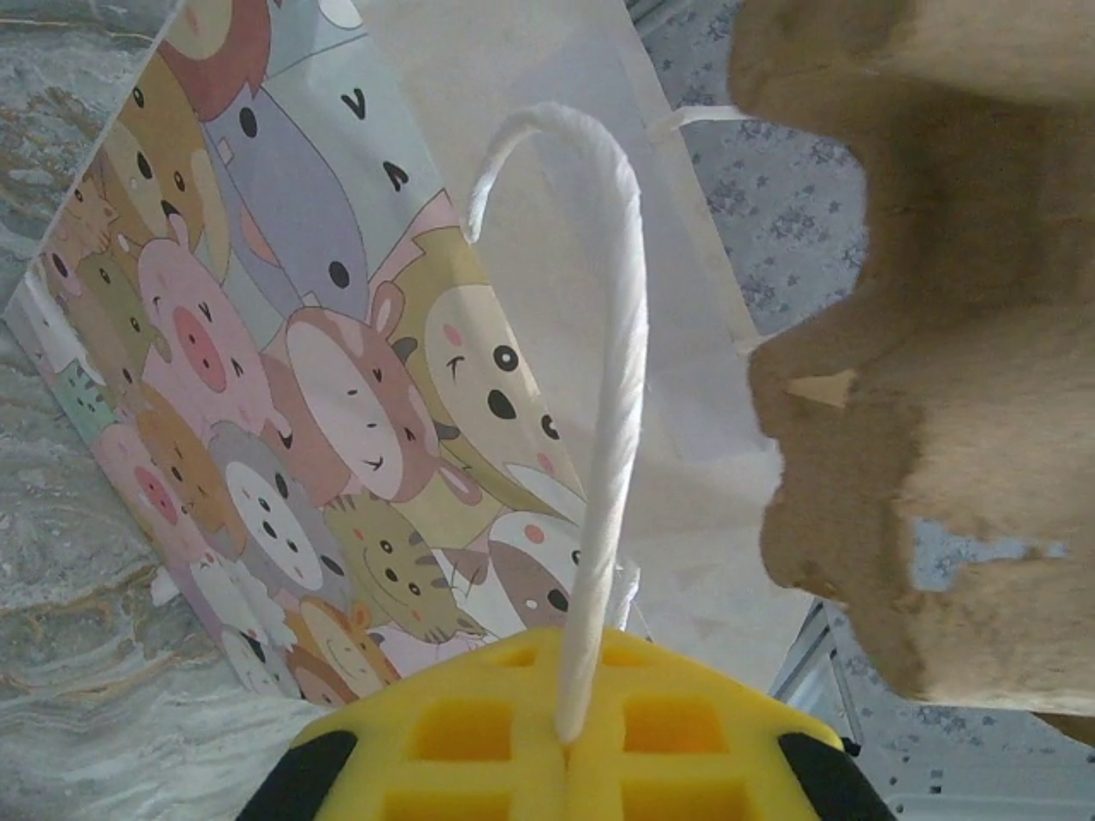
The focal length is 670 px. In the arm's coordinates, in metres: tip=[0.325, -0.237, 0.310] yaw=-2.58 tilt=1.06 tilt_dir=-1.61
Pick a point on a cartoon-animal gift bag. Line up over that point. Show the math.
Cartoon-animal gift bag: pixel (257, 312)
Going straight down, the gripper lands at: (84, 661)
Error right in the image ≈ -0.020 m (measured parallel to the ground, though from here the point appears right of the landing spot)
Error up in the image ≈ 0.082 m
Image right, in the arm's axes = (cos(yaw), sin(yaw)) = (cos(-2.58), sin(-2.58)) = (-0.846, -0.533)
Image up, in the arm's axes = (-sin(yaw), cos(yaw)) = (0.533, -0.846)
Move = error right · image right + error up · image up = -0.020 · (-0.846, -0.533) + 0.082 · (0.533, -0.846) = (0.061, -0.059) m
Goal = tip + move = (0.325, -0.237) + (0.061, -0.059) = (0.386, -0.296) m
Distance to move = √(0.061² + (-0.059)²) = 0.085 m
Lined up already (within 0.02 m)? 0.085 ≥ 0.02, so no
